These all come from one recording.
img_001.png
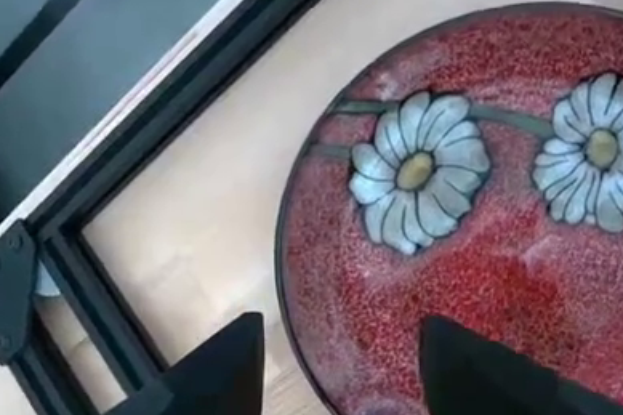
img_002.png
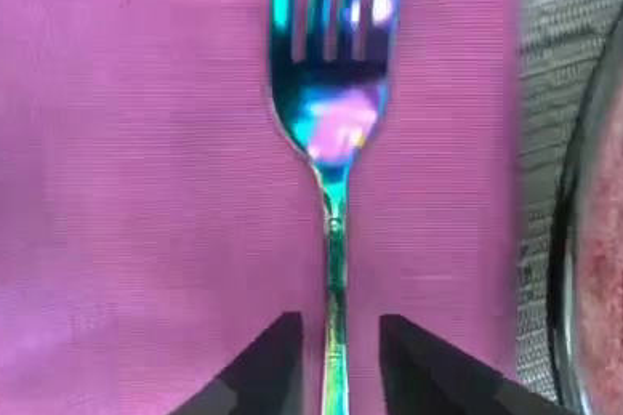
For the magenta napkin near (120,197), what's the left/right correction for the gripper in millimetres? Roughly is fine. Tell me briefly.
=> From here, 47 mm left.
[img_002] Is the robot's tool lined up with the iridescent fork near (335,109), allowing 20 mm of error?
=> No
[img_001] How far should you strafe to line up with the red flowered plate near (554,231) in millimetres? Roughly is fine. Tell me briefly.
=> About 102 mm right.
